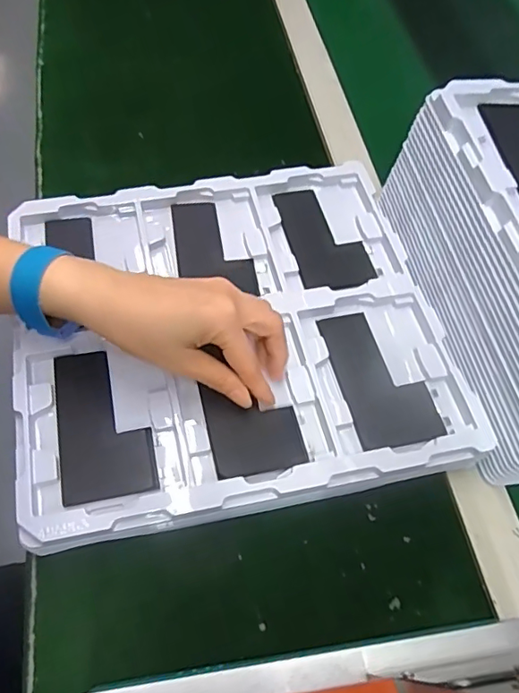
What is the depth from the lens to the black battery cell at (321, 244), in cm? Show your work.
Edges: (307, 190), (343, 289)
True span across the view ≈ 8.9 cm
Span in pixels = √((343 - 307)² + (289 - 190)²) = 105 px
Focal length ≈ 520 px
Distance = focal length · true span / span in pixels = 520 · 8.9 / 105 = 44.1 cm
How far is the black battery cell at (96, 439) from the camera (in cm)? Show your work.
Edges: (91, 353), (109, 499)
True span across the view ≈ 10.3 cm
Span in pixels = √((109 - 91)² + (499 - 353)²) = 147 px
Distance = focal length · true span / span in pixels = 520 · 10.3 / 147 = 36.4 cm
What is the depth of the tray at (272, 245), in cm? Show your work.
Edges: (15, 507), (487, 415)
True span across the view ≈ 37.9 cm
Span in pixels = √((487 - 15)² + (507 - 415)²) = 481 px
Distance = focal length · true span / span in pixels = 520 · 37.9 / 481 = 41.0 cm
